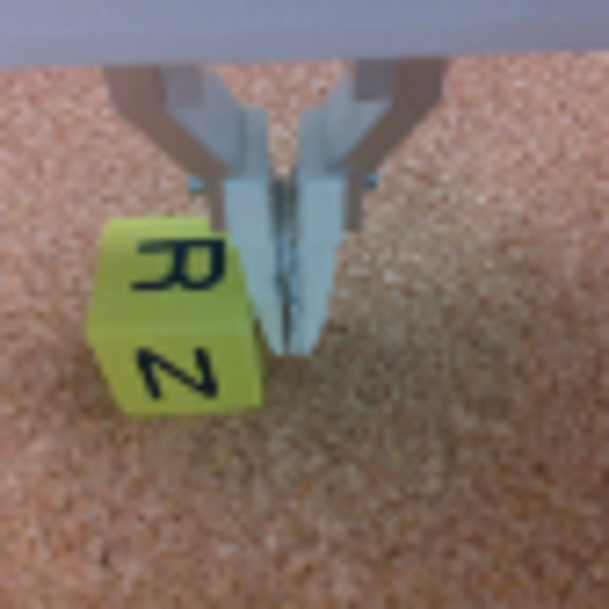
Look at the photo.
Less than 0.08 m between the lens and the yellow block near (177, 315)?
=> no
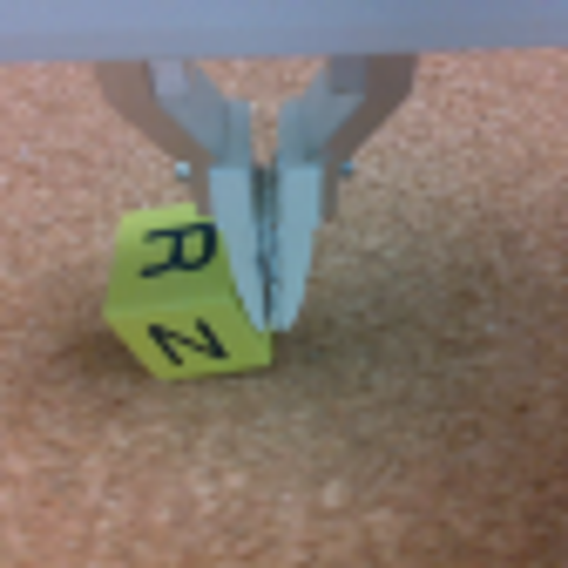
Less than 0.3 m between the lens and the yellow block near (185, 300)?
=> yes
